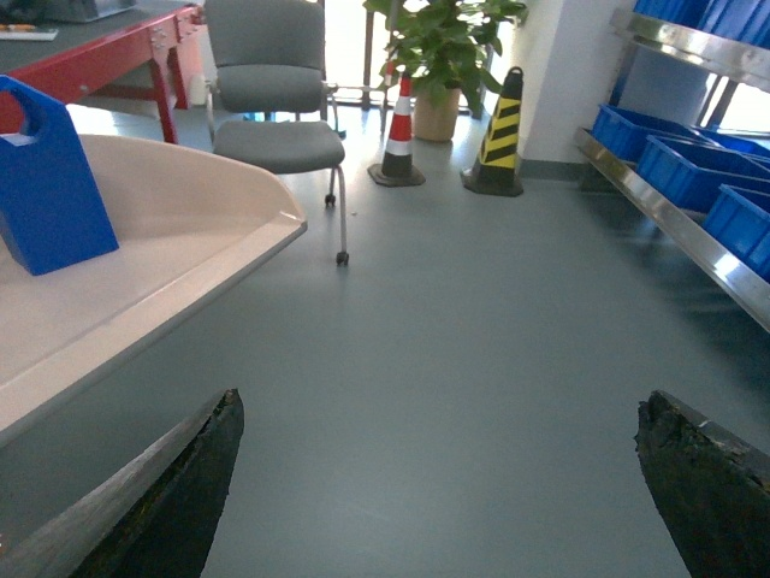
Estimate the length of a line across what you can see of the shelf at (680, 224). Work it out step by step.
Actual size ≈ 10.0 cm
Opposite edges: (669, 237), (689, 215)
Size in the image = √((689 - 669)² + (237 - 215)²) = 30 px
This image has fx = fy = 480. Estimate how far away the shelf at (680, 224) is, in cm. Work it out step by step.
Depth = focal length × actual size / size in the image = 480 × 10.0 / 30 = 160.0 cm
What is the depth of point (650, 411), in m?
0.092
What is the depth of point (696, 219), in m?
1.708
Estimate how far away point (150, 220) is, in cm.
29.5
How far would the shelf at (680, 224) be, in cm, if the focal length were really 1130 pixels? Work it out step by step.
Depth = focal length × actual size / size in the image = 1130 × 10.0 / 30 = 376.7 cm
